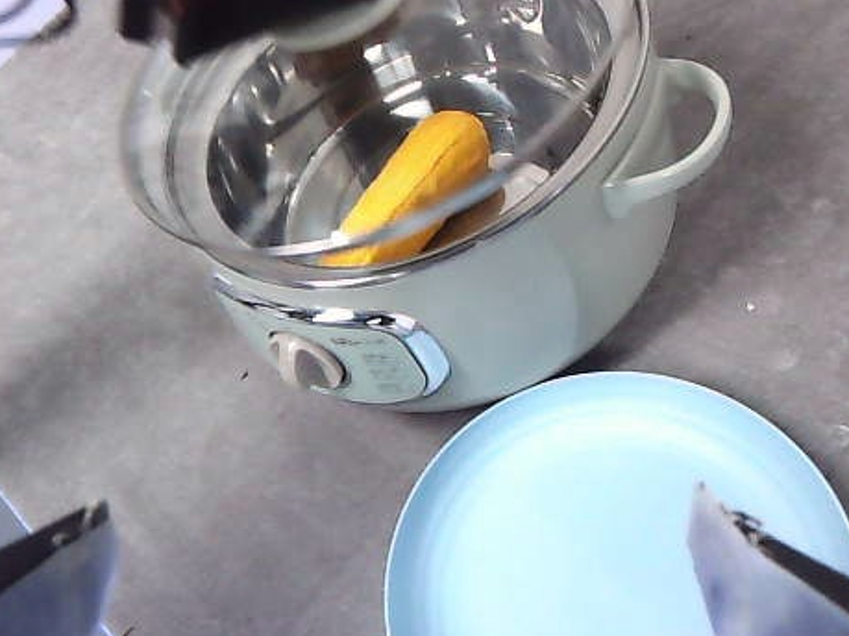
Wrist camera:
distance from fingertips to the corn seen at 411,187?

31.1 cm.

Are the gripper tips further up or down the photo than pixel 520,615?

Up.

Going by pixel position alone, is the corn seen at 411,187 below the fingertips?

No.

